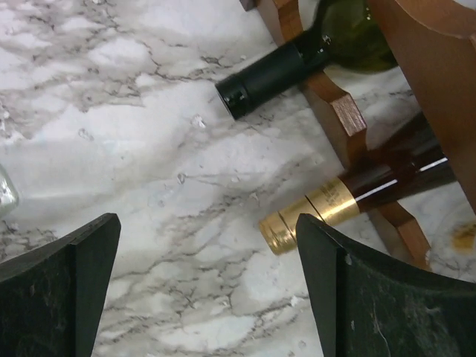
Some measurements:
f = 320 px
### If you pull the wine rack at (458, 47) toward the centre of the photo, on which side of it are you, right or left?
Left

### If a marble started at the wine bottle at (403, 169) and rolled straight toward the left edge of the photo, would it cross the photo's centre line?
Yes

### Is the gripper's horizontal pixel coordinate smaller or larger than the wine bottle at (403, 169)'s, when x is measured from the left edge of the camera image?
Smaller

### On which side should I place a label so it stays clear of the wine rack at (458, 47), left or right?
Left

